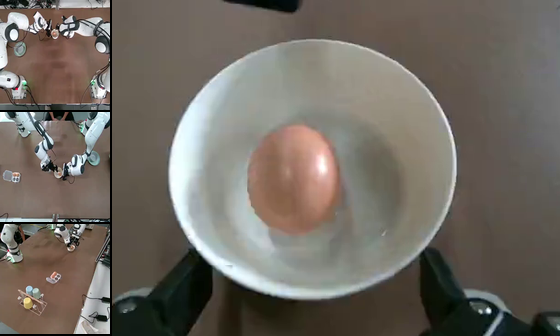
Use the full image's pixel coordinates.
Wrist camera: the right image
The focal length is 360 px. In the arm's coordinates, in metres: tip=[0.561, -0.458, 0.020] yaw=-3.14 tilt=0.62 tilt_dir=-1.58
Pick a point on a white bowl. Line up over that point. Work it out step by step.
White bowl: pixel (410, 110)
Where the gripper would land: (319, 258)
Gap right in the image ≈ 0.042 m
Gap up in the image ≈ 0.063 m
Image right, in the arm's axes = (cos(yaw), sin(yaw)) = (cos(-3.14), sin(-3.14)) = (-1.000, -0.002)
Image up, in the arm's axes = (-sin(yaw), cos(yaw)) = (0.002, -1.000)
Move = gap right · image right + gap up · image up = 0.042 · (-1.000, -0.002) + 0.063 · (0.002, -1.000) = (-0.042, -0.063) m
Target = tip + move = (0.561, -0.458) + (-0.042, -0.063) = (0.519, -0.521) m
Distance to move = √((-0.042)² + (-0.063)²) = 0.076 m
Lined up before the move (within 0.02 m)? 0.076 ≥ 0.02, so no
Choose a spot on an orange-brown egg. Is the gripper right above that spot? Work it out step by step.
Orange-brown egg: pixel (293, 180)
Where the gripper would land: (319, 258)
Gap right in the image ≈ -0.010 m
Gap up in the image ≈ 0.025 m
Image right, in the arm's axes = (cos(yaw), sin(yaw)) = (cos(-3.14), sin(-3.14)) = (-1.000, -0.002)
Image up, in the arm's axes = (-sin(yaw), cos(yaw)) = (0.002, -1.000)
Move = gap right · image right + gap up · image up = -0.010 · (-1.000, -0.002) + 0.025 · (0.002, -1.000) = (0.010, -0.025) m
Target = tip + move = (0.561, -0.458) + (0.010, -0.025) = (0.571, -0.483) m
Distance to move = √(0.010² + (-0.025)²) = 0.027 m
Lined up (within 0.02 m)? 0.027 ≥ 0.02, so no
